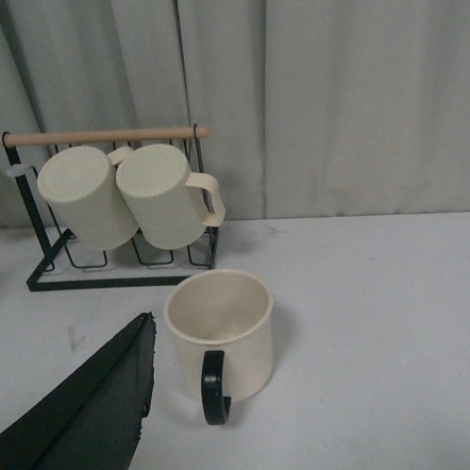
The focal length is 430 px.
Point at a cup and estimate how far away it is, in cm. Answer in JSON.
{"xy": [217, 313], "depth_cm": 43.1}
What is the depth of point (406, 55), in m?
0.491
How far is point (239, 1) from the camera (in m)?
0.446
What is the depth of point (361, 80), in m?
0.506
